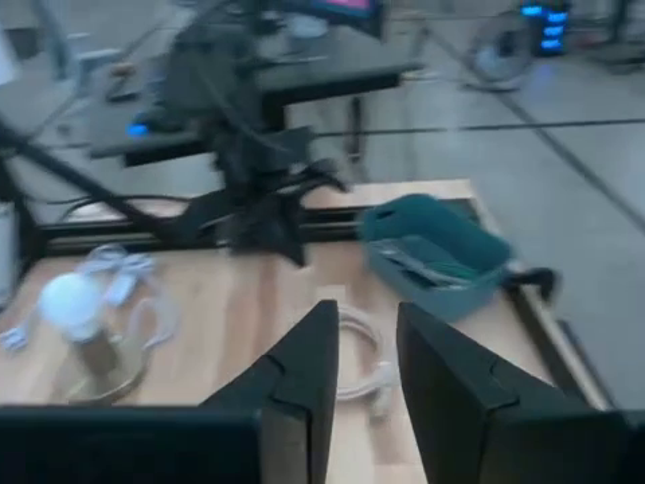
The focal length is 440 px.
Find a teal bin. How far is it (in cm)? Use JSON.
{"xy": [438, 260], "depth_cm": 67.4}
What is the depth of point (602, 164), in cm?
279.4
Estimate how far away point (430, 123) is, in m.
3.336
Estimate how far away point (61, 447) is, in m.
0.036
